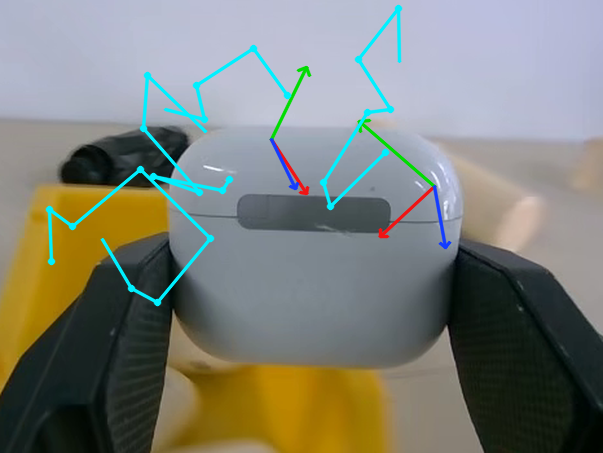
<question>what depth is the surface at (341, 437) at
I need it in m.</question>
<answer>0.169</answer>
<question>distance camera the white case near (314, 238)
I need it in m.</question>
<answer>0.086</answer>
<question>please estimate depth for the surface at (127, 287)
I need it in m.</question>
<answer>0.073</answer>
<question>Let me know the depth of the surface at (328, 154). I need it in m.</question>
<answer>0.085</answer>
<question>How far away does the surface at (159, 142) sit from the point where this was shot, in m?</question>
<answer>0.425</answer>
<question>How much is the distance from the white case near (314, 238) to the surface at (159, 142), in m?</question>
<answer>0.368</answer>
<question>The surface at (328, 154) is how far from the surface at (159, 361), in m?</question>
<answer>0.044</answer>
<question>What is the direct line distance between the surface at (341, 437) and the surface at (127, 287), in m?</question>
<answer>0.120</answer>
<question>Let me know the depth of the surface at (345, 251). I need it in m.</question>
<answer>0.086</answer>
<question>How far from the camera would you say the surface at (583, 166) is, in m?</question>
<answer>0.683</answer>
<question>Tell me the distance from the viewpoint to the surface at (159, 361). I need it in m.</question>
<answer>0.083</answer>
